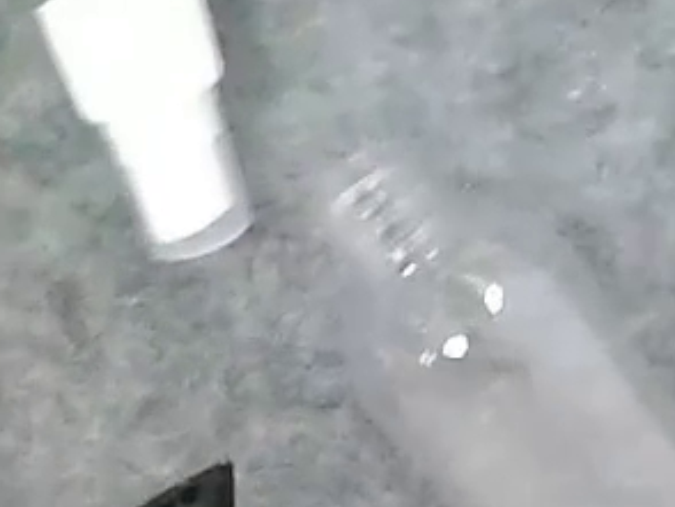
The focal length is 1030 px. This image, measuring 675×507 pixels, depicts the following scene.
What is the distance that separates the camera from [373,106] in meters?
0.189

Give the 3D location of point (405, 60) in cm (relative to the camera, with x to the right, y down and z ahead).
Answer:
(1.2, -3.4, 18.8)

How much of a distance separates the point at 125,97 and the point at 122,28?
1.0cm

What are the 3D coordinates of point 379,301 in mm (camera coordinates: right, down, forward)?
(8, 9, 199)

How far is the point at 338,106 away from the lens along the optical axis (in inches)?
7.41

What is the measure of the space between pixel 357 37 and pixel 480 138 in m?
0.030

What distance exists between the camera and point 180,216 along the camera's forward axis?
171 mm

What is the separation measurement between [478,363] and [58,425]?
0.083m

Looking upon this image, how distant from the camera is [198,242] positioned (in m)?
0.184

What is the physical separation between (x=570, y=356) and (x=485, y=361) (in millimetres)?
18

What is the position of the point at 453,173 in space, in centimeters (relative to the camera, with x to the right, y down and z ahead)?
(2.2, -1.5, 19.5)

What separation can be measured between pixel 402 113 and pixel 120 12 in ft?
0.180

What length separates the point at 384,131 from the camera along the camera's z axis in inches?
7.51

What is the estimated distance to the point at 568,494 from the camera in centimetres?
21.8

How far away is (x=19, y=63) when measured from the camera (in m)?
0.175

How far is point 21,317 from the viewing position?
187mm

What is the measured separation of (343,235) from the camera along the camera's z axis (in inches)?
7.64
